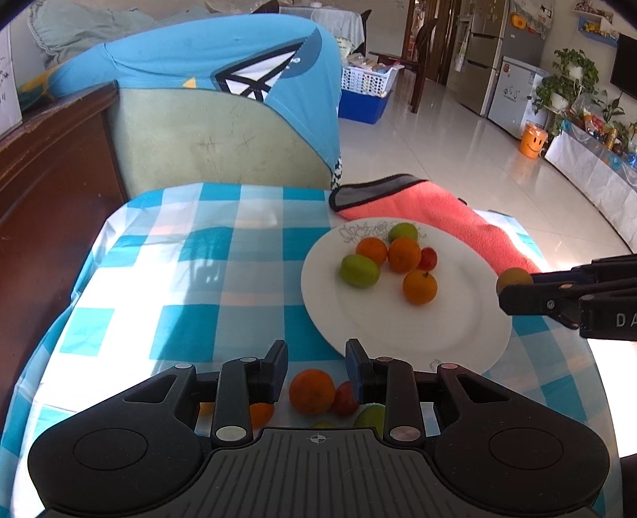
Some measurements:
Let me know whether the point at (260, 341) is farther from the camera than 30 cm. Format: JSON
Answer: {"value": false}
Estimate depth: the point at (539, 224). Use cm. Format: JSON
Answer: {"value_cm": 107.0}
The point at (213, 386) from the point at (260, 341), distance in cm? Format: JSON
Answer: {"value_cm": 13.9}
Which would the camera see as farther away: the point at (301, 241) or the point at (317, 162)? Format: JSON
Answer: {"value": "point at (317, 162)"}
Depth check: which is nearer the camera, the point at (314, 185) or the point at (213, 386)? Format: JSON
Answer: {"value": "point at (213, 386)"}
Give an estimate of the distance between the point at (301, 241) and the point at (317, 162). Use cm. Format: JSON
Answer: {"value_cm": 12.9}
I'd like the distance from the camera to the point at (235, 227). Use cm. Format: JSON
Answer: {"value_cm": 33.1}
